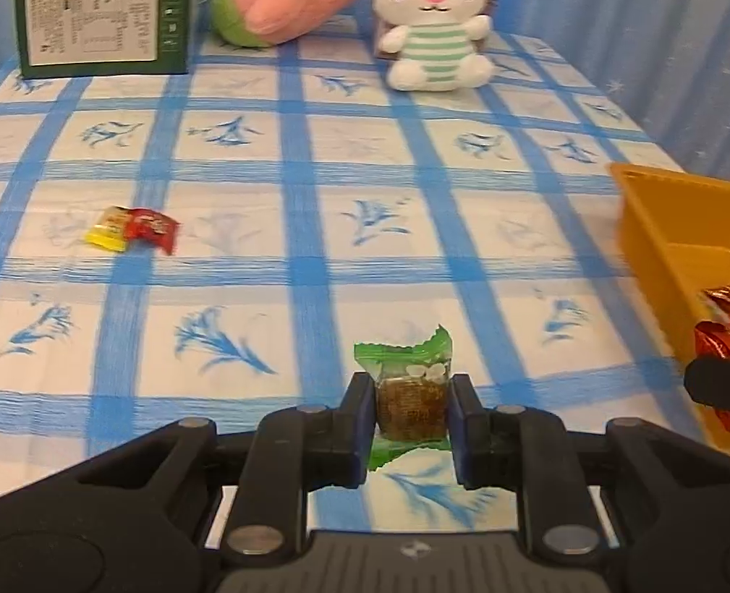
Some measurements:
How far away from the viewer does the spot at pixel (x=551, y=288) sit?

39.1 cm

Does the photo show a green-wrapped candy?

yes

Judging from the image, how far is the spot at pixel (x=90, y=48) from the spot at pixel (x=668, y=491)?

60.4 cm

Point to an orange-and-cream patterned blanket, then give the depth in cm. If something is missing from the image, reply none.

none

